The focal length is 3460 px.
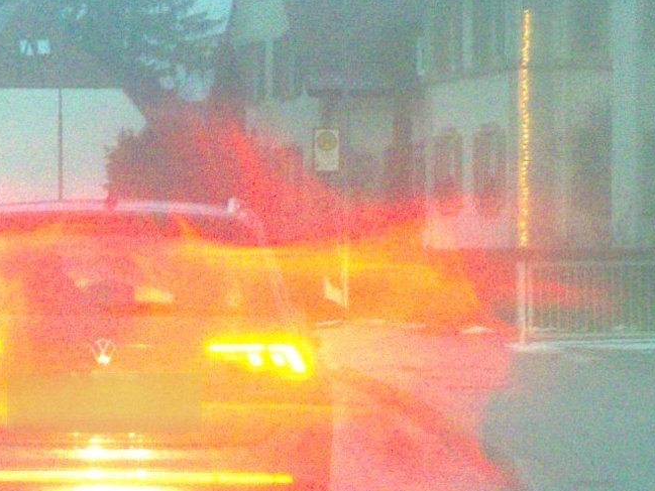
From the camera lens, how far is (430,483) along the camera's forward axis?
1273 cm

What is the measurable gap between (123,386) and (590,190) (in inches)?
2104

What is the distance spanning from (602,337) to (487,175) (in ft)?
88.8

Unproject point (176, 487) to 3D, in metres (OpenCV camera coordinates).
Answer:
(-0.56, 0.89, 12.76)

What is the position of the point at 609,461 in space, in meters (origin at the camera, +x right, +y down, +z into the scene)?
(1.74, 1.33, 21.39)

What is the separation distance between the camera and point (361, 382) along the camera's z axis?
13.0m

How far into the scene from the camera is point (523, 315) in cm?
4851

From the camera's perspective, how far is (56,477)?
12747 millimetres

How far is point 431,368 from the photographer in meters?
13.0

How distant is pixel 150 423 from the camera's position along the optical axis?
42.1 feet

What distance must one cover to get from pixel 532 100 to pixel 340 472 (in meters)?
53.6

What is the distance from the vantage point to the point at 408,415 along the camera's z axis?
12915 millimetres

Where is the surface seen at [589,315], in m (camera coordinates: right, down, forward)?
(3.68, 0.98, 48.68)

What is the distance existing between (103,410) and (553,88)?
53388 millimetres

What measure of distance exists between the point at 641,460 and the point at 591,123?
146 ft

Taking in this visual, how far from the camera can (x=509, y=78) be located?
68851 millimetres

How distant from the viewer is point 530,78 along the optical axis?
6705cm
